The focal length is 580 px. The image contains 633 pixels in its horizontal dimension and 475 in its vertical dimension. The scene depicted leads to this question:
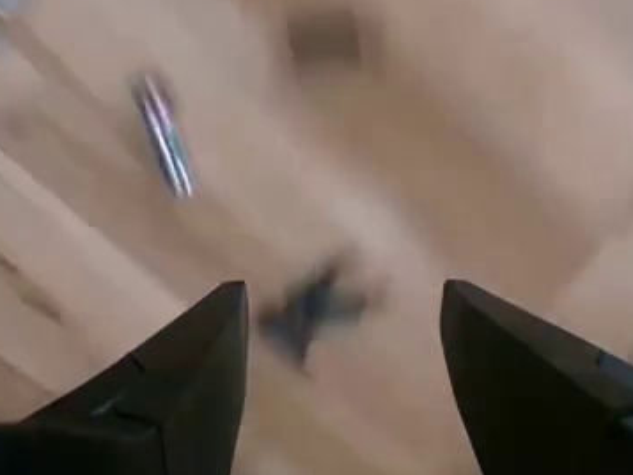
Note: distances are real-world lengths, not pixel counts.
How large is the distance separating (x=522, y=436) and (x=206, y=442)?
0.042 metres

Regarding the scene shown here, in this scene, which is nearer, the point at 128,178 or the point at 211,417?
the point at 211,417

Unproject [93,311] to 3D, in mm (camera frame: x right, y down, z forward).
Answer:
(-112, 37, 286)

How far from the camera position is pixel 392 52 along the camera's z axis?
24.3cm

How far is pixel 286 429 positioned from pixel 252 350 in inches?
1.89

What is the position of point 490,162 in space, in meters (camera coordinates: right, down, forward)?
(0.076, -0.033, 0.255)

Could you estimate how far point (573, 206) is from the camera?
25.9cm

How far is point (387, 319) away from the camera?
0.280 meters

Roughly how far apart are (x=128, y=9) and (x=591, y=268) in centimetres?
23.8

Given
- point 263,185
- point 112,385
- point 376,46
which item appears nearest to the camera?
point 112,385

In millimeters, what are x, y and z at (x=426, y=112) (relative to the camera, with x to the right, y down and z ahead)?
(48, -55, 250)

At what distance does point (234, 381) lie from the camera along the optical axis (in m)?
0.092

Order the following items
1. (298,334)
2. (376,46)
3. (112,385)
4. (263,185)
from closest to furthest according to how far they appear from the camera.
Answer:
(112,385)
(376,46)
(263,185)
(298,334)

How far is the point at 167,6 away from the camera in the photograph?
241 millimetres

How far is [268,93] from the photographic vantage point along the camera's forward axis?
9.85 inches

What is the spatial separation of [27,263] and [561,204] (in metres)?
0.255

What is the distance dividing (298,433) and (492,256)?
0.133m

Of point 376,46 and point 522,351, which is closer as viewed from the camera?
point 522,351

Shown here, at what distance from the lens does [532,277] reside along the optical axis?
270 mm

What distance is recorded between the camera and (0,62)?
0.823 feet

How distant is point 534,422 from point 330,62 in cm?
19.8

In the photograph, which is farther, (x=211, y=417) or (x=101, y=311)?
(x=101, y=311)

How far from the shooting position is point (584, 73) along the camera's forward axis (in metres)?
0.242
